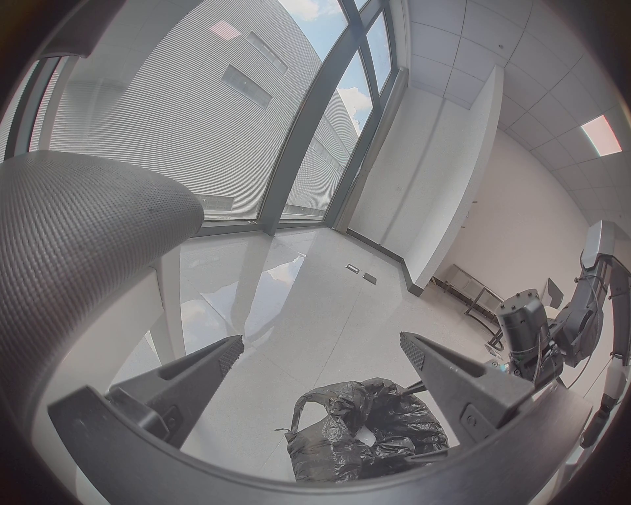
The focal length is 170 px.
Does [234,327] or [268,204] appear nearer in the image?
[234,327]

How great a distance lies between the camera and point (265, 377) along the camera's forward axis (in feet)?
1.27

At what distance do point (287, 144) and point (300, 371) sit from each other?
1.35m

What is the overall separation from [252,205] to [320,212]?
1345mm

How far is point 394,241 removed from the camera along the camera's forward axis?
8.559ft

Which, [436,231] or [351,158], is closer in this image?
[436,231]

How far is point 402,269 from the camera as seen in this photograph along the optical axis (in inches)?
87.90

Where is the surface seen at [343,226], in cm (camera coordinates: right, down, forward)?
(43.4, -42.2, 260.0)

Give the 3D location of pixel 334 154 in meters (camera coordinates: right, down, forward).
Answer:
(0.234, -1.191, 1.859)

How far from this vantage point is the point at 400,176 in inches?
93.41

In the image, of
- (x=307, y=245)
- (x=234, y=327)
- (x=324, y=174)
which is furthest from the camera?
(x=324, y=174)

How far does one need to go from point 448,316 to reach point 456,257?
1.30 meters

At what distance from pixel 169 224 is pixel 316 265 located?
1126mm

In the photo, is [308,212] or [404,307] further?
[308,212]

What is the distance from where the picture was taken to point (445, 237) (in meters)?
1.32

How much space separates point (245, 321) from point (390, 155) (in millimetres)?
2940

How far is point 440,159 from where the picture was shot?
2044 millimetres

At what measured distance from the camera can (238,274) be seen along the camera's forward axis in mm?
733

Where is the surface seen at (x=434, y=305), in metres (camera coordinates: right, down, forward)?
(1.216, 0.529, 1.473)

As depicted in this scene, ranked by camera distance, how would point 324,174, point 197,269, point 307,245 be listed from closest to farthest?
point 197,269, point 307,245, point 324,174

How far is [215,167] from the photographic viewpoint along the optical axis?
0.79 meters

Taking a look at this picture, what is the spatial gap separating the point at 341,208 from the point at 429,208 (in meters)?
1.38

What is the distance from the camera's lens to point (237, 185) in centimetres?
99.1
